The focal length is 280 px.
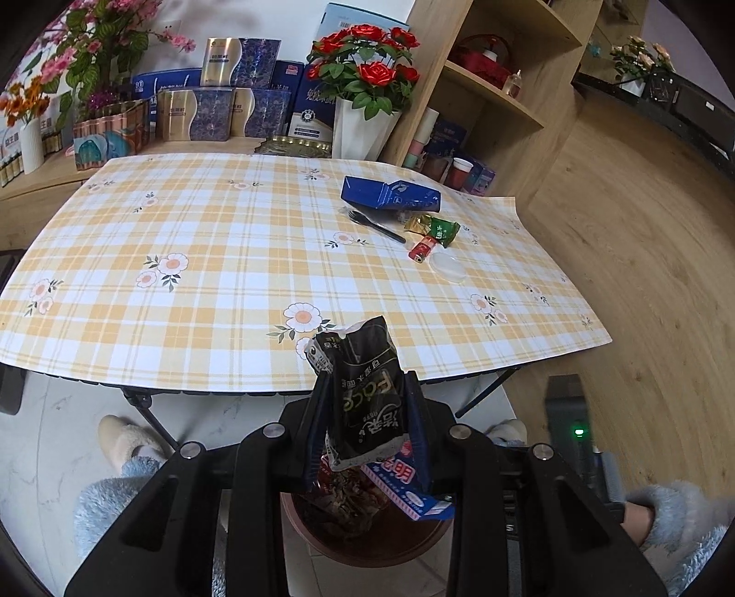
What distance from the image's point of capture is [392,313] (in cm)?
33.0

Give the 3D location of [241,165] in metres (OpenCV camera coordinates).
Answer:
(-0.255, -0.290, 0.493)

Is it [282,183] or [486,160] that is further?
[486,160]

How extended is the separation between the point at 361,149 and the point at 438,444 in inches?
29.04

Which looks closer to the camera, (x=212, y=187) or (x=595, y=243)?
(x=212, y=187)

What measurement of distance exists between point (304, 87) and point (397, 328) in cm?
80.7

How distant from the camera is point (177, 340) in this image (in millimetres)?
219

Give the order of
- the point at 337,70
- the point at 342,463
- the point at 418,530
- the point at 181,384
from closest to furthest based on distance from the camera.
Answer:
the point at 342,463
the point at 181,384
the point at 418,530
the point at 337,70

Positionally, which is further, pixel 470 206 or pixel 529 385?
pixel 529 385

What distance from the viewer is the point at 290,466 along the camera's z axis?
0.216ft

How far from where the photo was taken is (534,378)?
32.60 inches

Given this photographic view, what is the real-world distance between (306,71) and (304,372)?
86.1 centimetres

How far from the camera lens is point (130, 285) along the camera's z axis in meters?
0.233

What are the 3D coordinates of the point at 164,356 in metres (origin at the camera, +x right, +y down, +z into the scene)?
(-0.180, 0.046, 0.204)

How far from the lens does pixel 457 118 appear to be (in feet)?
2.920

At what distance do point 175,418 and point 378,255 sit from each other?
2.086 ft

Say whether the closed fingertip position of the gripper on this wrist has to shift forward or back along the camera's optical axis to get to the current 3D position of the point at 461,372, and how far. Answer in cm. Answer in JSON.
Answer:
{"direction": "forward", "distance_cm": 17.2}

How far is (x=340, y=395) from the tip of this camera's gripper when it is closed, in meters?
0.022

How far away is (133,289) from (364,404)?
0.286 metres

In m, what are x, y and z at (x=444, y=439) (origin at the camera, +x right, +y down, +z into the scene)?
(0.023, 0.039, 0.074)

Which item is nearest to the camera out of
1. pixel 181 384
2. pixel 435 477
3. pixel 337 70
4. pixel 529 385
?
pixel 435 477

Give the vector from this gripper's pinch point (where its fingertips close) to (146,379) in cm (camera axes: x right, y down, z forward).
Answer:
(-18.8, 2.9, 5.2)

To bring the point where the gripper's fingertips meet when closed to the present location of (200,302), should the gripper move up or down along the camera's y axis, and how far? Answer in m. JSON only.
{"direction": "up", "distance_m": 0.037}

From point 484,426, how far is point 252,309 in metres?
0.850

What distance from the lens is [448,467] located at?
0.065 m

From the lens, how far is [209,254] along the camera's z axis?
11.88 inches

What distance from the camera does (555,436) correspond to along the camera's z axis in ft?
0.429
